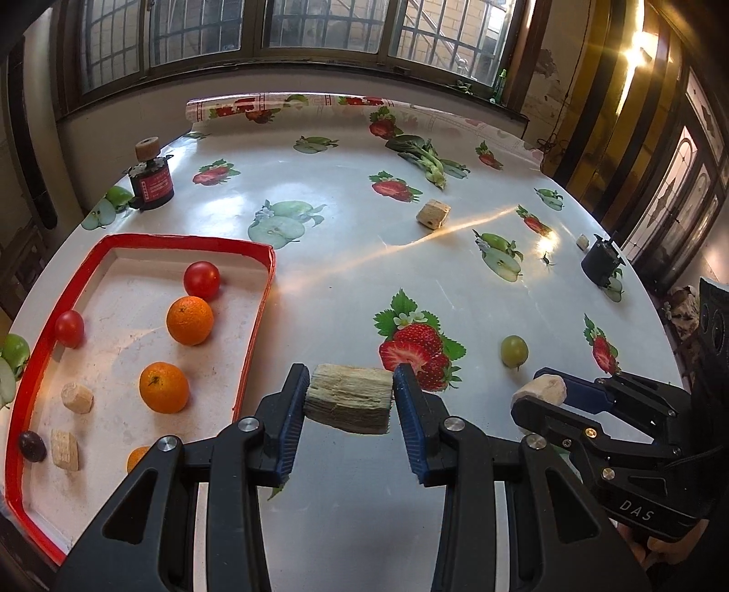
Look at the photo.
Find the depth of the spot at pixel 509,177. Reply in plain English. From where the picture was taken, the spot at pixel 509,177 is about 53.2 cm away.
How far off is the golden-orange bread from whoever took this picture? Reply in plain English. I can't spot any golden-orange bread.
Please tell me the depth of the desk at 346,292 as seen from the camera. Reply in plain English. Seen from the camera, the desk at 346,292 lies at a depth of 24.6 cm.
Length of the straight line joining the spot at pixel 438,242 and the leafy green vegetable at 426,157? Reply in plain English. The leafy green vegetable at 426,157 lies at a distance from the spot at pixel 438,242 of about 22.9 cm.
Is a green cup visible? no
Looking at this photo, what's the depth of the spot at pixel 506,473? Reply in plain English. Seen from the camera, the spot at pixel 506,473 lies at a depth of 6.2 cm.
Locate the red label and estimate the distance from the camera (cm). 151,182, 27.0 cm
